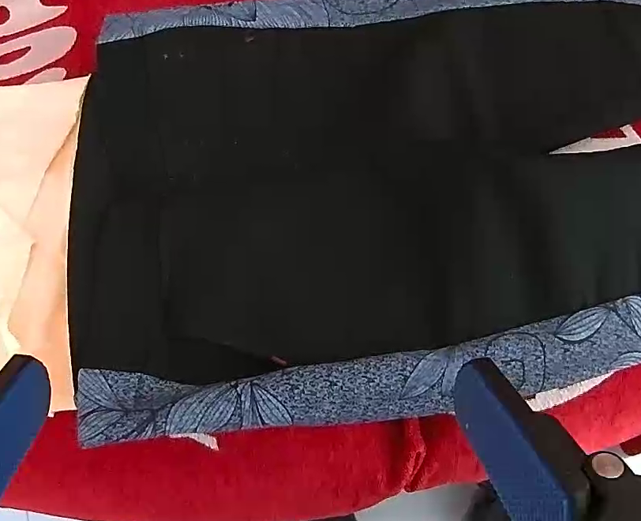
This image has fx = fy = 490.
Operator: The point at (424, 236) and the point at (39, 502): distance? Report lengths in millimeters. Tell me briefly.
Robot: Straight-line distance, the point at (424, 236) to the point at (39, 502): 342mm.
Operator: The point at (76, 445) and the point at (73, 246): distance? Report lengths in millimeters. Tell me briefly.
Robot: Straight-line distance, the point at (76, 445) to the point at (73, 246): 138mm.
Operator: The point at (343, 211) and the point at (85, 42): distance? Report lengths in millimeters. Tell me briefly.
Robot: Straight-line distance, the point at (343, 211) to the point at (85, 42): 298mm.
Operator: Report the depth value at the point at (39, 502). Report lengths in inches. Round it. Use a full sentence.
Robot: Relative to the camera, the point at (39, 502) sits at a depth of 12in.
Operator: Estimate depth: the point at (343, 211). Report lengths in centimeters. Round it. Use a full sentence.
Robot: The camera sees the point at (343, 211) at a depth of 31cm.
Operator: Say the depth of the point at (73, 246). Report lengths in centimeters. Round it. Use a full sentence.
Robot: The camera is separated from the point at (73, 246) by 28cm.
